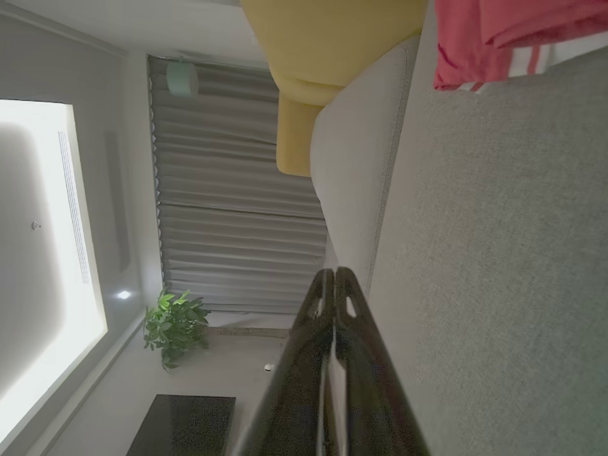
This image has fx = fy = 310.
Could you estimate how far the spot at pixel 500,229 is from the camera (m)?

Approximately 0.17 meters

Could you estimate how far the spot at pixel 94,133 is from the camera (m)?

Approximately 3.11 meters

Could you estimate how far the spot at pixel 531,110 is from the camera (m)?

Approximately 0.16 meters

